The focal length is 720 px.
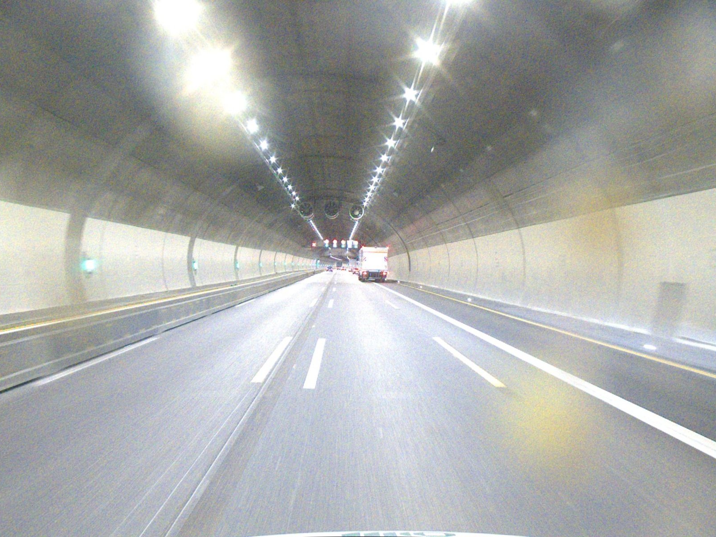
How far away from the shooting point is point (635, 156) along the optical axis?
1639cm

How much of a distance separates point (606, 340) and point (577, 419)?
881cm

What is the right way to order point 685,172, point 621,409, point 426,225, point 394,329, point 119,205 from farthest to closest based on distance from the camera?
point 426,225, point 119,205, point 394,329, point 685,172, point 621,409

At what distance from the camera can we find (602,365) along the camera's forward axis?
462 inches

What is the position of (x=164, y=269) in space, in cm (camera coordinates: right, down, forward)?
(-1035, 6, 3878)

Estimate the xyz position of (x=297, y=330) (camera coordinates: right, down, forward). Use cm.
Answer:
(-143, 139, 1721)

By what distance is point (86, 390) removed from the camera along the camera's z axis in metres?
8.81

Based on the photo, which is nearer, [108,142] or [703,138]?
[703,138]

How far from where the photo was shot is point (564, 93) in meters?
17.4

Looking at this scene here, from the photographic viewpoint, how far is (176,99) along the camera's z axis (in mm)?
24854

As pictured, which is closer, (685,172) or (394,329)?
(685,172)

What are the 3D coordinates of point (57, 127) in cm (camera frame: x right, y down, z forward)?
(-841, -375, 2023)

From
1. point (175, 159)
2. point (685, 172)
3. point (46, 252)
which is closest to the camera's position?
point (685, 172)

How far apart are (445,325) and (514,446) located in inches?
514

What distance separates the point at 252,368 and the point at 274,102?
21043 millimetres

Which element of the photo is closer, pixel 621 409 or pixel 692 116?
pixel 621 409

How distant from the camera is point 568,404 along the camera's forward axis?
817 centimetres

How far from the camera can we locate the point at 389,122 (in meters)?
31.8

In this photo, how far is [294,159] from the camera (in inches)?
1825

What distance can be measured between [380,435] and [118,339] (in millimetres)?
7899

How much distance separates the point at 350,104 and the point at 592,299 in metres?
14.1

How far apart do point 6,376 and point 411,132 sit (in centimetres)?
2502

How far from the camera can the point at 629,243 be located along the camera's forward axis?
727 inches
